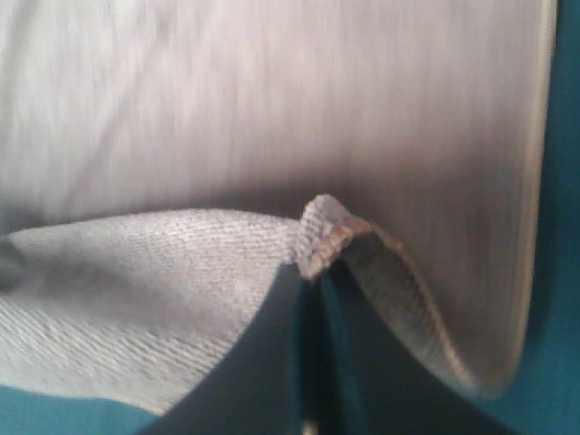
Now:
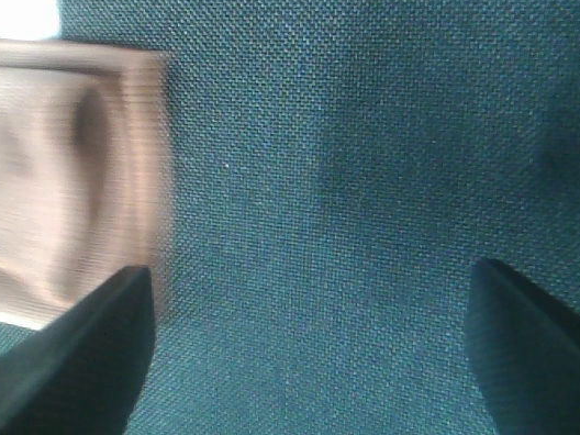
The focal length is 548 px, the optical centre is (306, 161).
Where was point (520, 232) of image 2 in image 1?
out of view
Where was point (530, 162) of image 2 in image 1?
out of view
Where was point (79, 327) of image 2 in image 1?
on the gripper
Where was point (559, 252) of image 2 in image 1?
out of view
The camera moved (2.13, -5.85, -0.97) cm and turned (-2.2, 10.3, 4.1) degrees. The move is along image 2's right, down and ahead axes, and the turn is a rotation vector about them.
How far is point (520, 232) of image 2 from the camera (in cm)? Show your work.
In image 1: out of view, so can't triangulate
Depth by eye ≈ 16.5 cm
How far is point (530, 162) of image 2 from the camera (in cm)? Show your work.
In image 1: out of view, so can't triangulate
Depth by eye ≈ 16.2 cm
